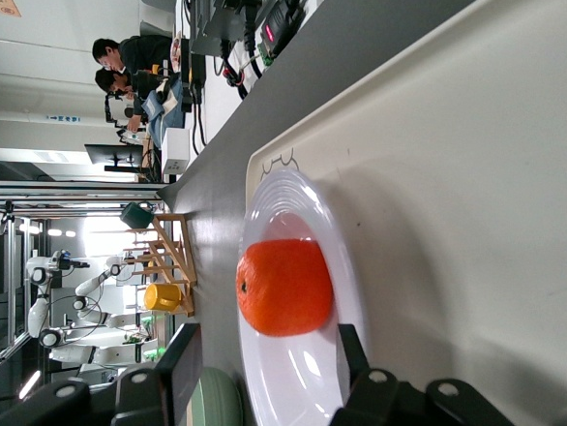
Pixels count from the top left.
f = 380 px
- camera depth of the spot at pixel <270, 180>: 11.5 in
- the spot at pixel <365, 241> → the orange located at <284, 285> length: 2.3 in
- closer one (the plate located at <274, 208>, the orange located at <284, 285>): the orange
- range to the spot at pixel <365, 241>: 9.0 in
